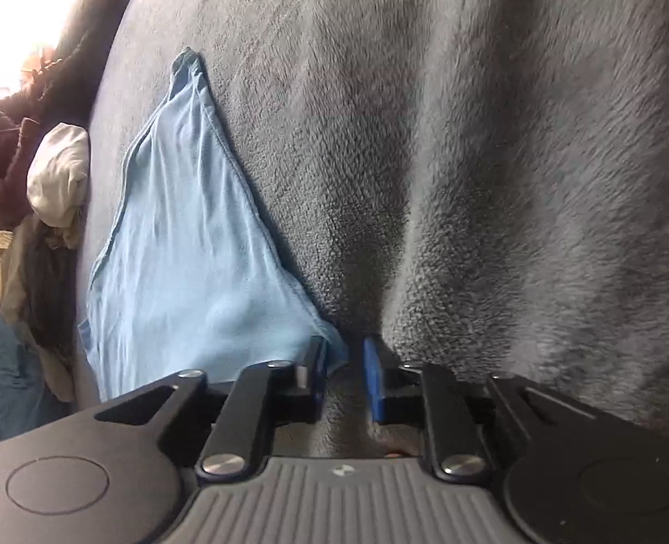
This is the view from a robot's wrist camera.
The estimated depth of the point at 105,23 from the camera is 27.4 in.
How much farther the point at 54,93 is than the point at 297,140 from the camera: 21.6 in.
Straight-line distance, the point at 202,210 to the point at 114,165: 12.7 in.
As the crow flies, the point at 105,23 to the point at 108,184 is 21.2 in.
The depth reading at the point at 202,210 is 9.7 in.
